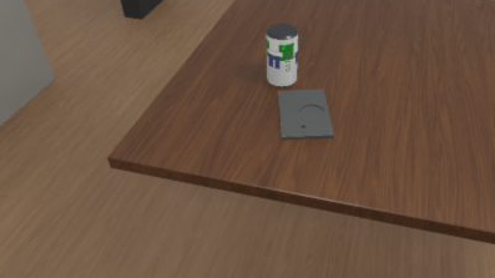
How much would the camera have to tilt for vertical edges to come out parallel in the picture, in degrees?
41
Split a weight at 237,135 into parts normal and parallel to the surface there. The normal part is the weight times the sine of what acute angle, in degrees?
90
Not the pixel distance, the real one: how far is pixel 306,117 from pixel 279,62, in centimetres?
13.4
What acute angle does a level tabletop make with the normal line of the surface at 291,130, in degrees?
88
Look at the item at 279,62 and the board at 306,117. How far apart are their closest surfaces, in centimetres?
1.9
